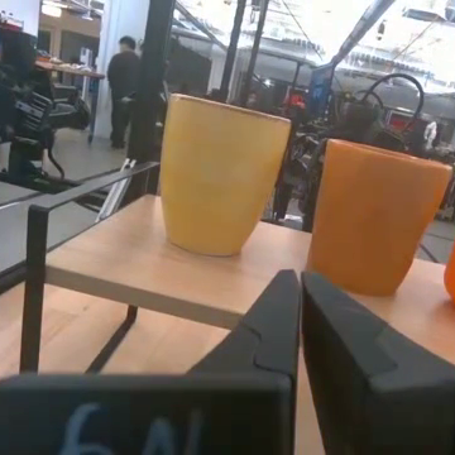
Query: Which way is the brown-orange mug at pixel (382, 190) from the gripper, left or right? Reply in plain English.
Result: Right!
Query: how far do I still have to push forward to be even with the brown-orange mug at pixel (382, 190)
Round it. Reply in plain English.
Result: Approx. 7 inches.
